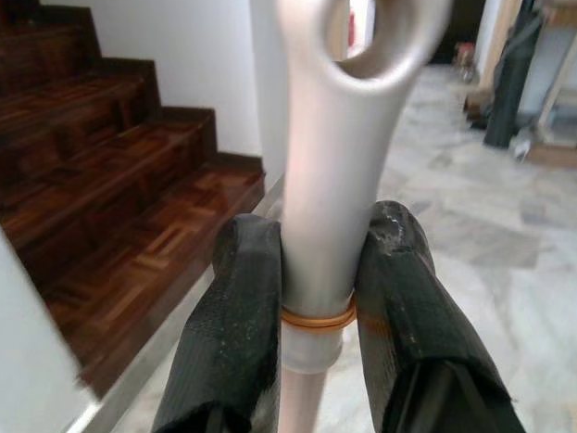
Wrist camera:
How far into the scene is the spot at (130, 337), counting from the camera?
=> Looks like 82.2 cm.
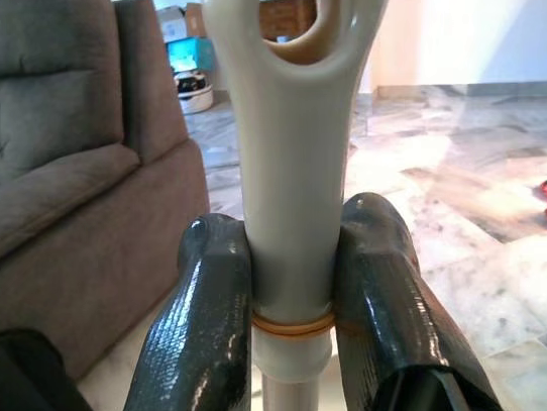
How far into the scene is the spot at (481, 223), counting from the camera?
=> Looks like 134.8 cm.
